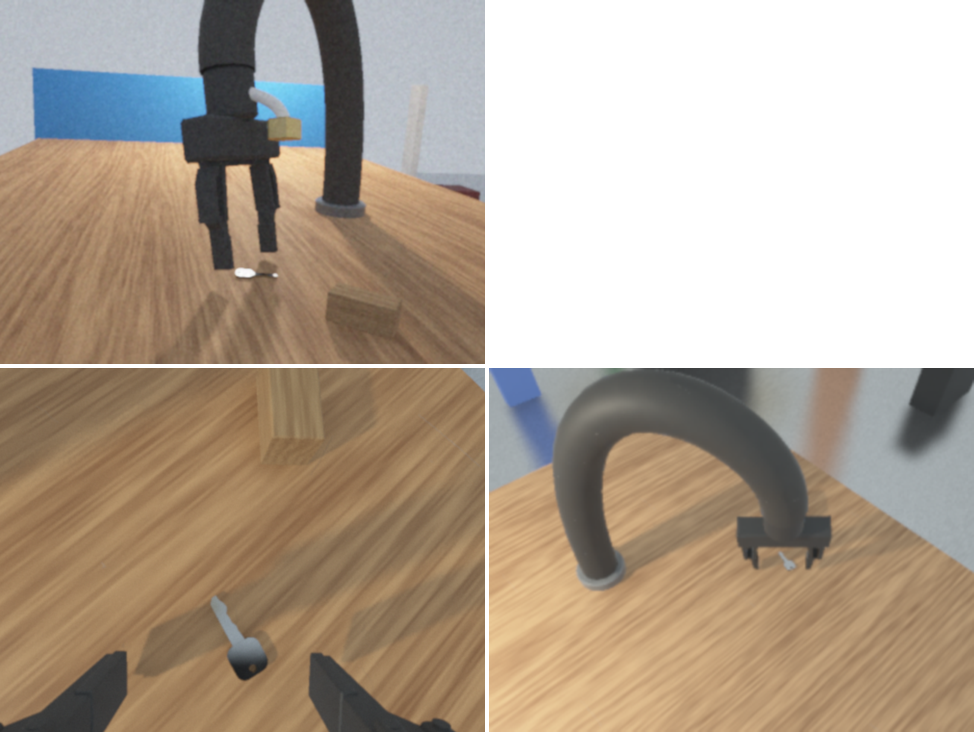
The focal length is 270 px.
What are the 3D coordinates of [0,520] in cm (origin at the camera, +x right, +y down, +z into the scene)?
(-12.8, -1.6, 14.1)

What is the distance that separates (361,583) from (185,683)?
11.5 centimetres

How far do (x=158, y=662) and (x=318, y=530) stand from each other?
118 millimetres

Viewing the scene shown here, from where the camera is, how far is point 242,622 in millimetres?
149

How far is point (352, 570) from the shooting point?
16.5 centimetres

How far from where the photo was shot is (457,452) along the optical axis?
0.195 metres

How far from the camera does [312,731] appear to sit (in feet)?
0.468

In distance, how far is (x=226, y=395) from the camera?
17.7cm

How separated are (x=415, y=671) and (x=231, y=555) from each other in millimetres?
126

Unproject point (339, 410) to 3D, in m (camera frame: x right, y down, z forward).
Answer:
(0.064, -0.092, 0.187)

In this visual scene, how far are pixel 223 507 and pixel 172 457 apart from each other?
0.042 m

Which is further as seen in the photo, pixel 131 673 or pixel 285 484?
pixel 285 484

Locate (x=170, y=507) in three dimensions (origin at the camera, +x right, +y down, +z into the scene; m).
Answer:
(-0.041, -0.025, 0.156)

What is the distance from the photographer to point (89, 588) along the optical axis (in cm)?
14.1

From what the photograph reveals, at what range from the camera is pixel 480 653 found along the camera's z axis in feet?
0.546

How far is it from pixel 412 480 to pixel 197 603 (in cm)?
16.0

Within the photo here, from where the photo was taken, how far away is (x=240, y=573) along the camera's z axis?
0.155 m

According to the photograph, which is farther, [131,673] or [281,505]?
[281,505]

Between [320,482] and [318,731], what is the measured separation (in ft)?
0.468

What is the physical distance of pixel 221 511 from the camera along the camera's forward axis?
16.1cm
